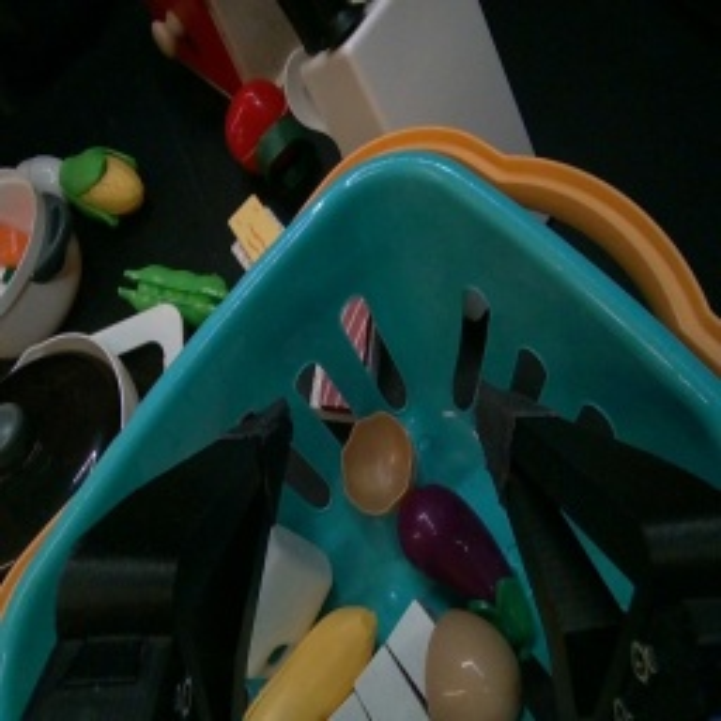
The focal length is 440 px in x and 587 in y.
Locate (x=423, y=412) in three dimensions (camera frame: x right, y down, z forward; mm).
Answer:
(38, 23, 269)

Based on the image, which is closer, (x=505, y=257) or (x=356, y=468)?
(x=505, y=257)

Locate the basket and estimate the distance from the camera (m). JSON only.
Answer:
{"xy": [561, 311], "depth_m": 0.160}

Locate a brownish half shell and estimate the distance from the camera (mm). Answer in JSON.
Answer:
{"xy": [375, 463], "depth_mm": 249}

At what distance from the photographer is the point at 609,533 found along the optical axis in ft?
0.26

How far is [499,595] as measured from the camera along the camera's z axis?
0.21 m

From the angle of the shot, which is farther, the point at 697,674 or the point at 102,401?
the point at 102,401

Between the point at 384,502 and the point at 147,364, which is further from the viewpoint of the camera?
the point at 147,364

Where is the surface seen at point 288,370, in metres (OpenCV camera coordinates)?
(-0.034, 0.003, 0.207)

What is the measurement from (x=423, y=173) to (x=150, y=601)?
0.14 meters

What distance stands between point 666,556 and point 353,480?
0.19 metres

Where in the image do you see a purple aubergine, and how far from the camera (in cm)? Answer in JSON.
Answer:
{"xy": [452, 530], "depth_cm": 22.2}

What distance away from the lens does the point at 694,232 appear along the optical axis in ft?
0.84

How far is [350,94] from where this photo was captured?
8.17 inches

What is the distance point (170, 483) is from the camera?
92 millimetres

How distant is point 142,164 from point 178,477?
1.233ft

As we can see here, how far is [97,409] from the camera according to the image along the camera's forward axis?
10.73 inches

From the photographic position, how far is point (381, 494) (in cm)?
24.3

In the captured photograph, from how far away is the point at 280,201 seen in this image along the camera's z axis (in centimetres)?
34.6

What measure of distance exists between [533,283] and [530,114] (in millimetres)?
191
